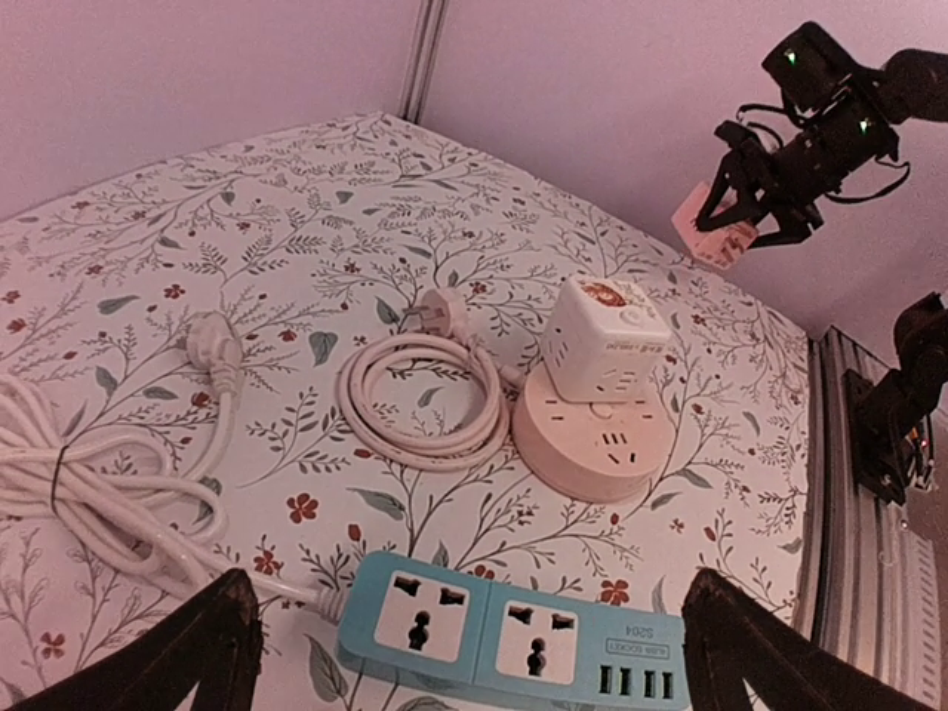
Say the depth of the plug at (212,344). Roughly is fine. 27 cm
Distance from camera: which is greater, the teal power strip at (442,630) or the white cube socket at (608,334)? the white cube socket
Teleop here, how wide is the white cube socket at (608,334) so I can set the jaws? Roughly is fine. 7 cm
